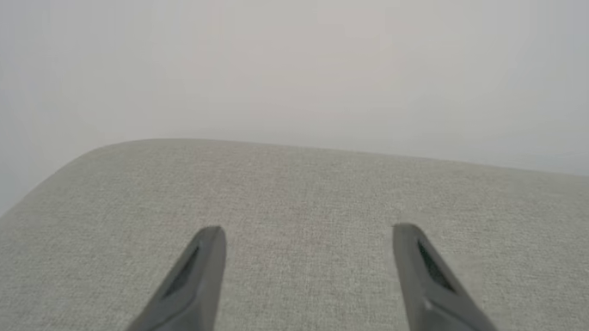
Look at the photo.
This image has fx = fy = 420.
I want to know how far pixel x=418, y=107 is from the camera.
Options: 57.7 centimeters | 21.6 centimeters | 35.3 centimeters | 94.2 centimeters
57.7 centimeters
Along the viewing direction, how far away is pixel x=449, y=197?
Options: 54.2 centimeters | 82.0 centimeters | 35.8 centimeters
35.8 centimeters
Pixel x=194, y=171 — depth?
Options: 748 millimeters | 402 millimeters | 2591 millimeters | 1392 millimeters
402 millimeters
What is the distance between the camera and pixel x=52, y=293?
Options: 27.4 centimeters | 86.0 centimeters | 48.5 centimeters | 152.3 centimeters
27.4 centimeters
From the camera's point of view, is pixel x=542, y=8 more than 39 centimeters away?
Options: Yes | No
Yes
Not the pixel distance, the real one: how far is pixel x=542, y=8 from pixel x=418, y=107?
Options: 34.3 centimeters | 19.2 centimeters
19.2 centimeters
